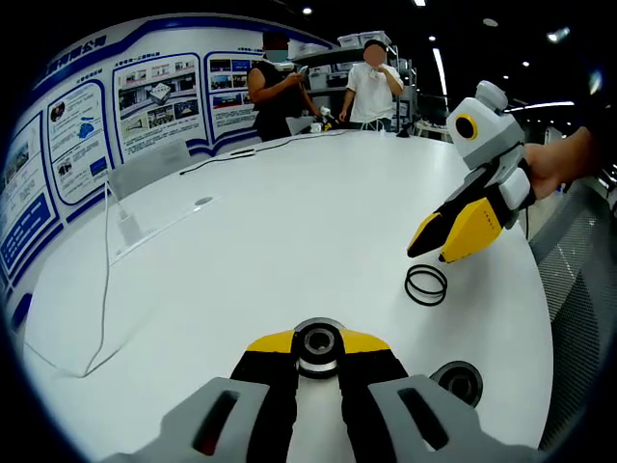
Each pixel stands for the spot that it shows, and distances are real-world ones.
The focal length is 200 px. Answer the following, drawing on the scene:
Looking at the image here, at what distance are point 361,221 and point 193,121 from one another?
2.128 metres

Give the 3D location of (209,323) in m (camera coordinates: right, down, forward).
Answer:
(-0.092, 0.075, 0.150)

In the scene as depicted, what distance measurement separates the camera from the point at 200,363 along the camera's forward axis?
0.385 ft

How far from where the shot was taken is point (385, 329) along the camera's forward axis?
14.0 cm

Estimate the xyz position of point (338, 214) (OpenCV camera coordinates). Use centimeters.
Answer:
(3.4, -3.3, 29.3)

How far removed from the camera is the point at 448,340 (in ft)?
0.392

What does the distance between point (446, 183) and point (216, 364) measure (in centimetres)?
52.2

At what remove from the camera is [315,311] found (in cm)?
16.1

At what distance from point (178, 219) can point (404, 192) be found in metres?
0.430

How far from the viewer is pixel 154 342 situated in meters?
0.125

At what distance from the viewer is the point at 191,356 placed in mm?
121

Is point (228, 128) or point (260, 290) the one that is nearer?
point (260, 290)

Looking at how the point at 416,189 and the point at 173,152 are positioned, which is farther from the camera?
the point at 173,152

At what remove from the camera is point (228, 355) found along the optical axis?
126 millimetres

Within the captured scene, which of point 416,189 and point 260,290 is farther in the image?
point 416,189

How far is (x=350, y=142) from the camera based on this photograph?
0.886 metres

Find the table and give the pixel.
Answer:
[318,222]

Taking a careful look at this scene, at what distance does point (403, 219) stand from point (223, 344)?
26.4 cm
